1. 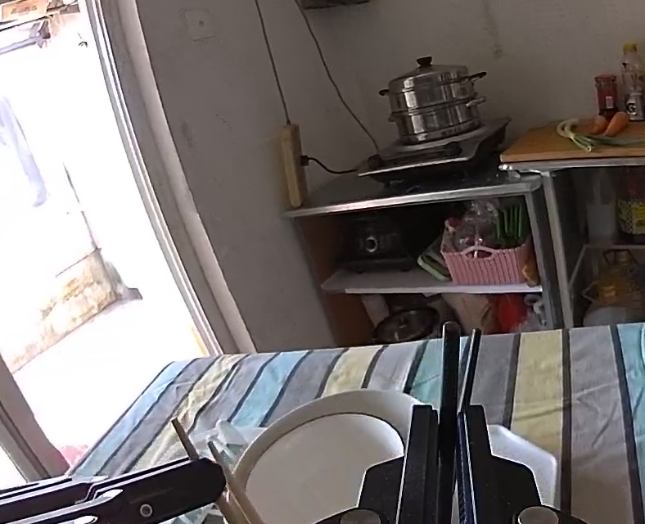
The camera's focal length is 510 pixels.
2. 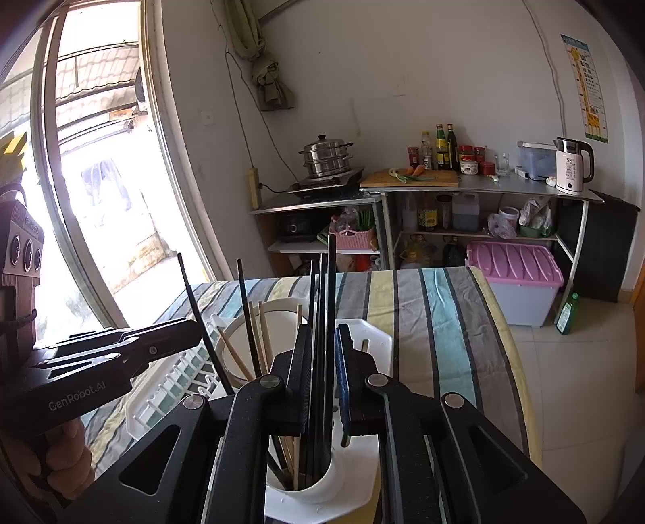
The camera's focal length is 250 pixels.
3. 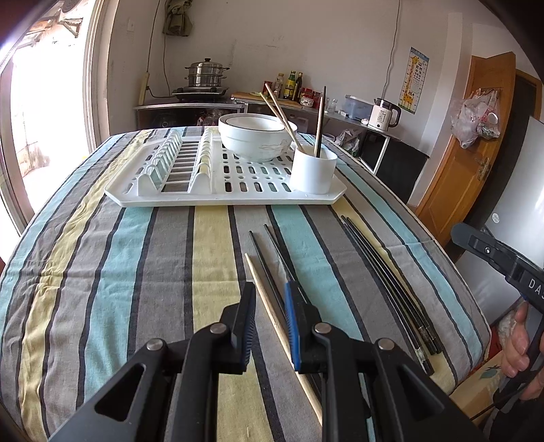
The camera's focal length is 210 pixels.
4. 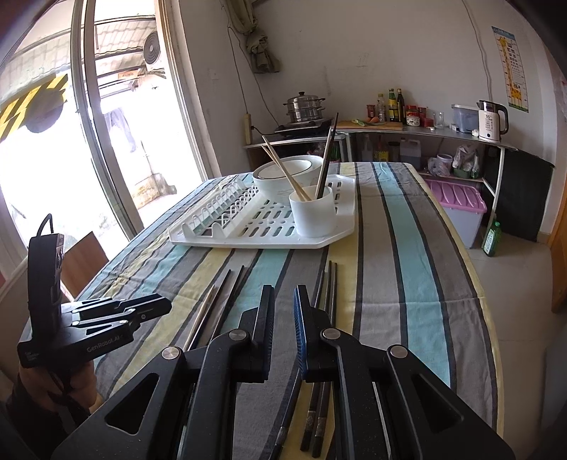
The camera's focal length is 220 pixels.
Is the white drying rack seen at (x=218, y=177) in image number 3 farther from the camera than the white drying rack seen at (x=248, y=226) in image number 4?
nope

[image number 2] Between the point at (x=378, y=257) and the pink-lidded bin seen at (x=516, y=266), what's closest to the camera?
the pink-lidded bin seen at (x=516, y=266)

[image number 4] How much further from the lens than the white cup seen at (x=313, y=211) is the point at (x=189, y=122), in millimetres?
~847 mm

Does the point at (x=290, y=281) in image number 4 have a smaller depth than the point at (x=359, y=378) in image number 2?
nope

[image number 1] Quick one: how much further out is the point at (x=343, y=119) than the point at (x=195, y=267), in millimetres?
~295 mm

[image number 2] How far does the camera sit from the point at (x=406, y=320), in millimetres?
~361 mm

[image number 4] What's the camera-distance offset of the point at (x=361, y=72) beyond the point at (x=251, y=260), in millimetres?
~840 mm

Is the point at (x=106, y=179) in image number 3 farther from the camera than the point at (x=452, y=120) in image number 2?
nope

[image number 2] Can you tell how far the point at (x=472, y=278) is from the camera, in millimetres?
~401 mm

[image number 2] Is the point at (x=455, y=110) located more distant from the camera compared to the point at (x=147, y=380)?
yep

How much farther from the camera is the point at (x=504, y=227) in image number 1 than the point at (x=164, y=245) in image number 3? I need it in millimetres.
945 mm

